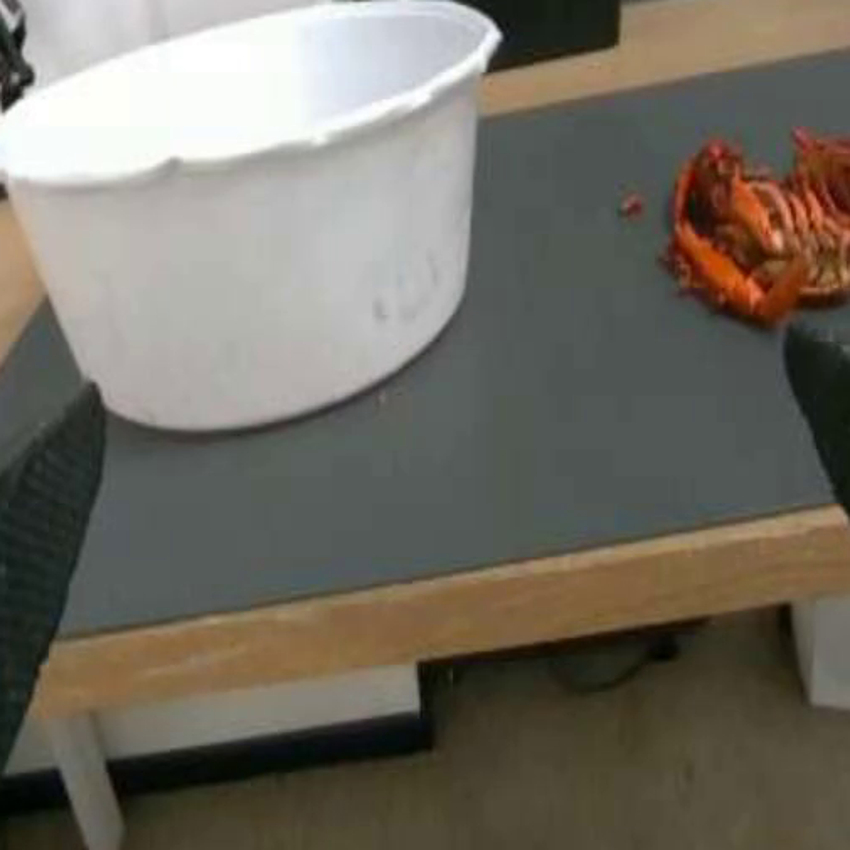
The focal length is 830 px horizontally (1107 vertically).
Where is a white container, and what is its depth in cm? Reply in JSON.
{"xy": [239, 194], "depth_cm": 29.2}
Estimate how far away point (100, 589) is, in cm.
29.0
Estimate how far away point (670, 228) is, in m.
0.406
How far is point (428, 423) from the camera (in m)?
0.326
